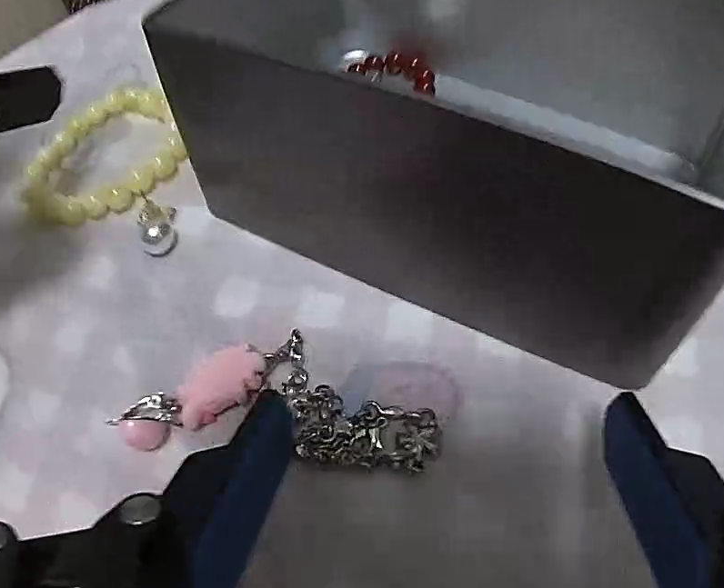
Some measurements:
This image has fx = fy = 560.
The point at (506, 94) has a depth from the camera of 7.4 in.
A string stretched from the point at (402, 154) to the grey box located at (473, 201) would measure 0.6 in.
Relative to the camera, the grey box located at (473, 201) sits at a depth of 4.1 in.
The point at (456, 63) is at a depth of 7.4 in.
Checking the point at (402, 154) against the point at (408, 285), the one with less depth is the point at (402, 154).
